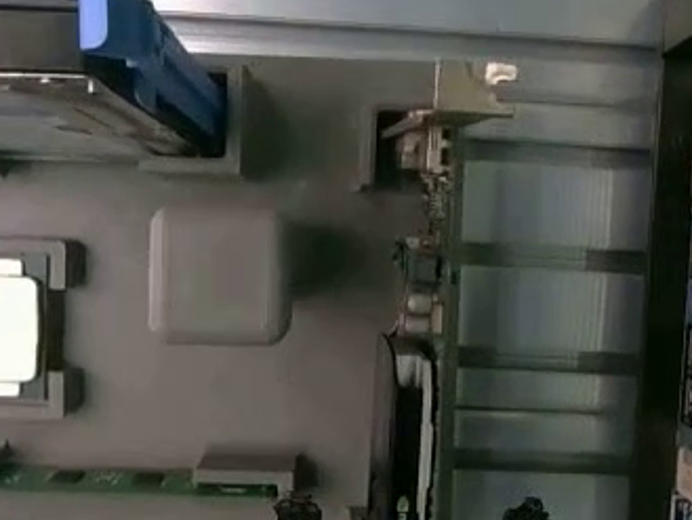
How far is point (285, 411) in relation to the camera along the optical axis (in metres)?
0.32

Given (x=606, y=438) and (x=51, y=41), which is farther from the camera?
(x=606, y=438)

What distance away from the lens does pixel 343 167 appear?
312 mm

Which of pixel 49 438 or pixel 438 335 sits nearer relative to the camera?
pixel 438 335

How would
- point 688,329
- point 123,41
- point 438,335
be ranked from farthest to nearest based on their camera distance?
point 688,329 > point 438,335 > point 123,41

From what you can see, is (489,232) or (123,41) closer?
(123,41)

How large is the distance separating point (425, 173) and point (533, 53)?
10.3 cm

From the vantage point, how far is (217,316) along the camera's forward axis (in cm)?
17.2

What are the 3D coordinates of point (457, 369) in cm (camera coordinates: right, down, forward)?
(4.3, 4.2, 31.9)

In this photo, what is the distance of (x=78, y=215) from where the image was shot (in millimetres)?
311

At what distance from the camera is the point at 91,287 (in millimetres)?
313

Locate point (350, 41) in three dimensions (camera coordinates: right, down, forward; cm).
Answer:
(0.2, -8.3, 31.7)

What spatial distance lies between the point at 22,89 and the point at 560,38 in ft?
0.70

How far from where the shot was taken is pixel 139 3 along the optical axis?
6.44 inches

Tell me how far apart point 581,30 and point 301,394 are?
0.17 metres

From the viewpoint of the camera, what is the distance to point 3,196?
0.31 m

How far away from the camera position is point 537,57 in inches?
12.41

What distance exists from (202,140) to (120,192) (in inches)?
2.48

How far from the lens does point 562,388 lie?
319 mm

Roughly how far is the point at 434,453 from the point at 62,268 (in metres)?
0.15

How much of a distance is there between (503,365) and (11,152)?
0.19m

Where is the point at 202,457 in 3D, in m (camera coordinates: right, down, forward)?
(-0.053, 0.074, 0.308)

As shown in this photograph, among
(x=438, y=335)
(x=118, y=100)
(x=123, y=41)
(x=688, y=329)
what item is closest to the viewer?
(x=123, y=41)
